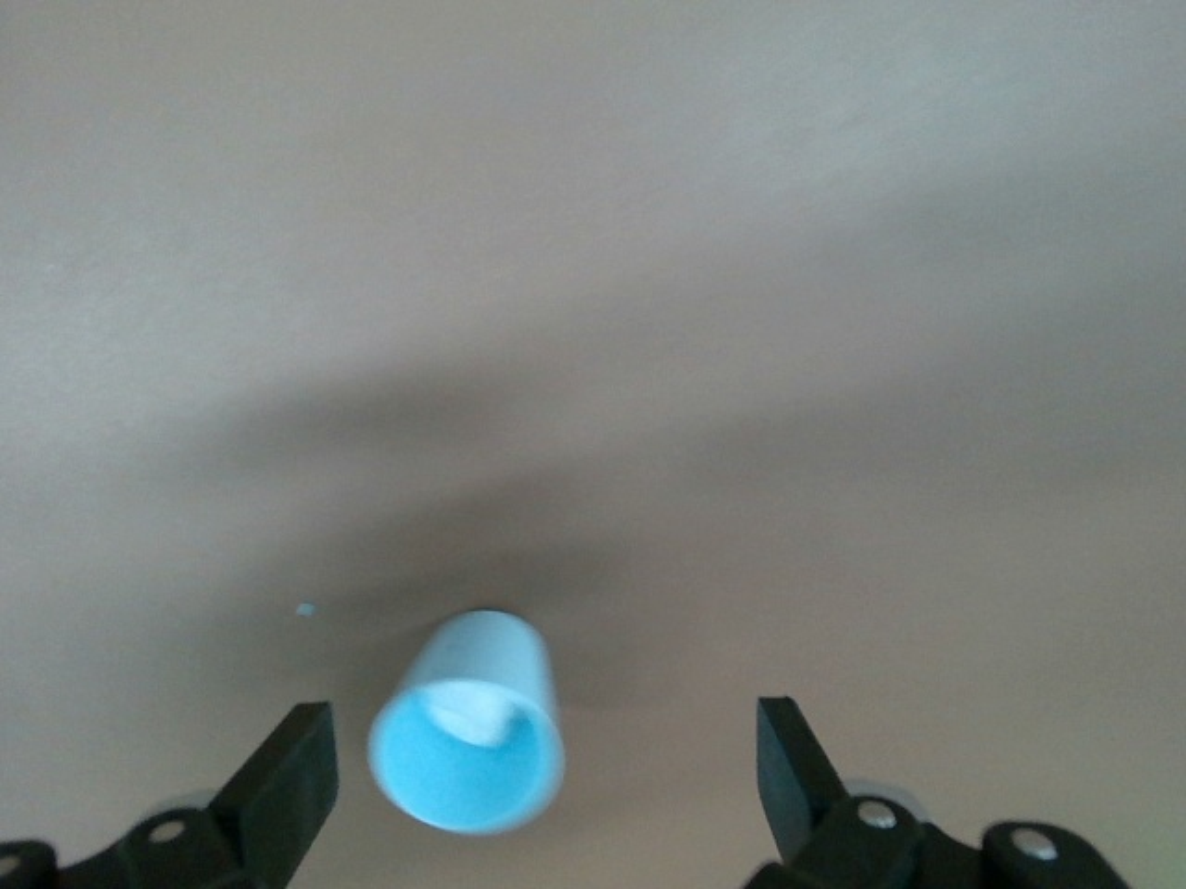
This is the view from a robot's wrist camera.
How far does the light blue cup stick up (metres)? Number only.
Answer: 0.091
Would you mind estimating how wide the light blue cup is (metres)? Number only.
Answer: 0.074
